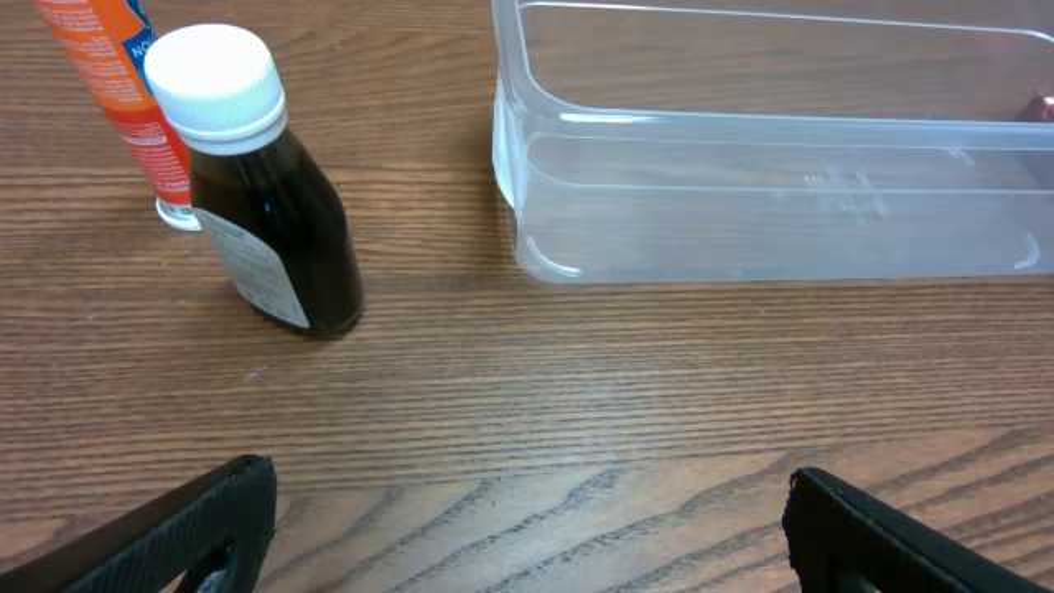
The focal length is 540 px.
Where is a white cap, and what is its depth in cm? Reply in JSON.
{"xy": [209, 65], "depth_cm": 13.0}
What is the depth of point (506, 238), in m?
0.253
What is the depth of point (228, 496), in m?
0.081
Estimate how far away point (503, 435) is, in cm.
20.0
